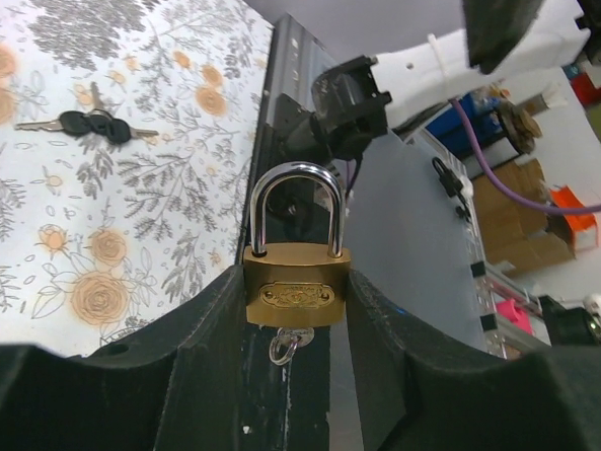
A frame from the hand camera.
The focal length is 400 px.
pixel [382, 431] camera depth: 8 cm
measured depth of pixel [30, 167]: 30 cm
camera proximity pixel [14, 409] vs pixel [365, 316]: Pixel [14, 409]
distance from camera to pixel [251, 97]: 51 cm
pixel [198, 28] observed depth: 49 cm
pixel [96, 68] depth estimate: 37 cm
